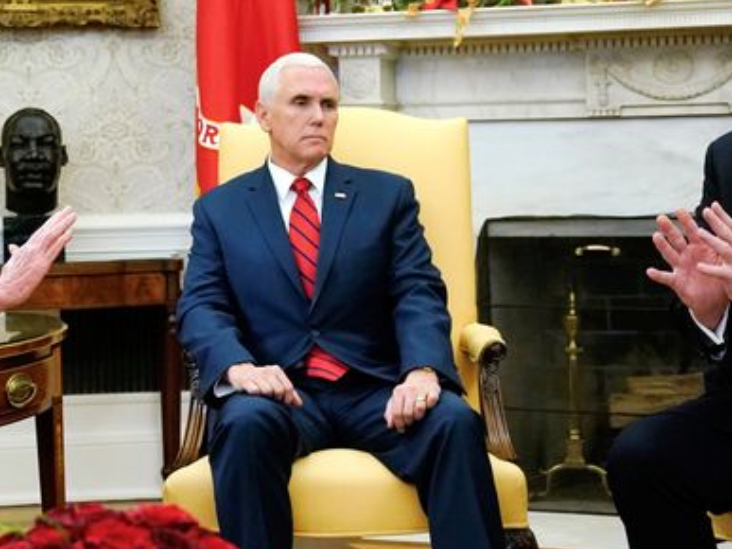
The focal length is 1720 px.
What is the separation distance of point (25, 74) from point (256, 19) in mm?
852

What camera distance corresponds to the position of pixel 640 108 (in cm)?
541

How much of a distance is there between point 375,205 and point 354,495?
763mm

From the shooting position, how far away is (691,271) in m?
3.16

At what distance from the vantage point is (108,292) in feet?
17.4

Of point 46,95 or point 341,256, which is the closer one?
point 341,256

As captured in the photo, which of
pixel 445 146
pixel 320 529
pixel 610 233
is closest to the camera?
pixel 320 529

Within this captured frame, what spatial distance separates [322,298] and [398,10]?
191 cm

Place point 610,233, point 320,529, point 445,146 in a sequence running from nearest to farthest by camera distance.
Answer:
point 320,529 → point 445,146 → point 610,233

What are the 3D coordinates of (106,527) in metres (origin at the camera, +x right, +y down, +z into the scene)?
(-0.26, 0.25, 1.72)

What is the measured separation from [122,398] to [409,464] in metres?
2.53

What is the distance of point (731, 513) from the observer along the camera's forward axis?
10.8 feet

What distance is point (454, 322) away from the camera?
4.03 metres

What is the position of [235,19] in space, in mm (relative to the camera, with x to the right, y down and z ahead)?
(-406, -791, 5335)

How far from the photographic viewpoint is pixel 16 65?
18.6 ft

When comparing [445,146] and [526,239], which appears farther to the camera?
[526,239]

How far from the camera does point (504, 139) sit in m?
5.59

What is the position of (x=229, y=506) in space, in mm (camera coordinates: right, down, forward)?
(-268, 457, 3374)

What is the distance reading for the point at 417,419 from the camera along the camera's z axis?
3481mm

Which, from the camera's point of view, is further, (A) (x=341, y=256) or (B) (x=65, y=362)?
(B) (x=65, y=362)

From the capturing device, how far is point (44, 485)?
13.9 ft

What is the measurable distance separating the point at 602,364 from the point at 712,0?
3.95ft

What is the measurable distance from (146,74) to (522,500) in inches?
106
